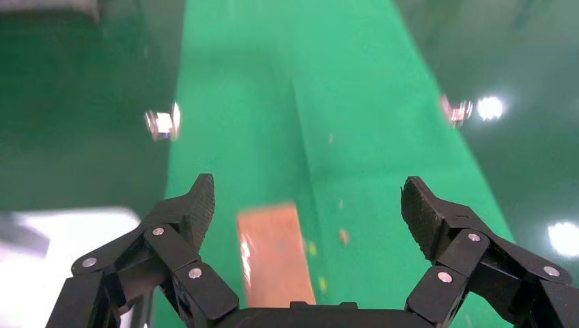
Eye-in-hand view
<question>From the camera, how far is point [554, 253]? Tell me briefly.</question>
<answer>0.498 metres, roughly.</answer>
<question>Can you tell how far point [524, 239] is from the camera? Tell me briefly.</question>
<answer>The camera is 0.508 metres from point [524, 239].</answer>
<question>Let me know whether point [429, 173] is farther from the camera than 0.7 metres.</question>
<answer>No</answer>
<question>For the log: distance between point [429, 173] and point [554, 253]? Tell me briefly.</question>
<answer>I'd say 0.235 metres.</answer>
